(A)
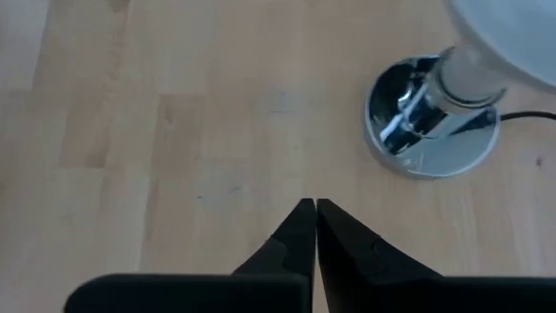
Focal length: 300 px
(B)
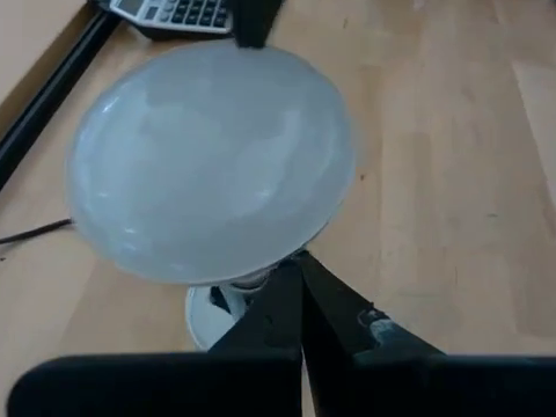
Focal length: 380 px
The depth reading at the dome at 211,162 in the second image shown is 11.3 centimeters.
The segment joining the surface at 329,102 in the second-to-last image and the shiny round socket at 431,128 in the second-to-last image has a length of 8.2 centimeters.
